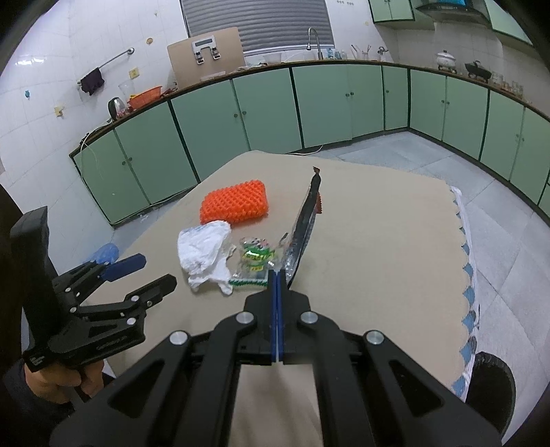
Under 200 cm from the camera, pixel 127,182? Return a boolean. True
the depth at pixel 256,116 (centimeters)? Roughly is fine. About 133 cm
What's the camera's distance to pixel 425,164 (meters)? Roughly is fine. About 1.29 m
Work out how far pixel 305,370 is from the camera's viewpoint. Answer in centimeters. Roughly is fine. About 16 cm
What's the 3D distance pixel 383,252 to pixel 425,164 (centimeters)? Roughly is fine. About 155 cm
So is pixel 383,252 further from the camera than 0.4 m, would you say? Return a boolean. False
